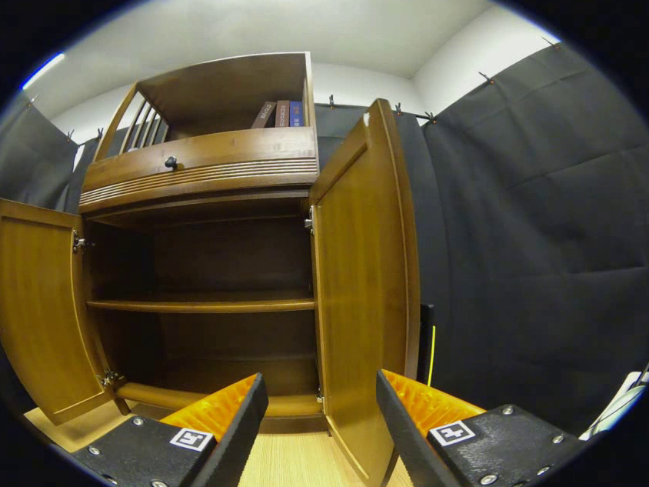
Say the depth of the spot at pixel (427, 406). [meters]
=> 0.085 m
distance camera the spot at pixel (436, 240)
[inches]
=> 40.7 in
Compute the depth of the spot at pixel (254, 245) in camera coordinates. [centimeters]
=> 76.4 cm
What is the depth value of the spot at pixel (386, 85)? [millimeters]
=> 1639 mm
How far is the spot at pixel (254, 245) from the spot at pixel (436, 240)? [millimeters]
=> 777 mm
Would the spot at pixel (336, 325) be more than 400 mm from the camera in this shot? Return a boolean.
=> false
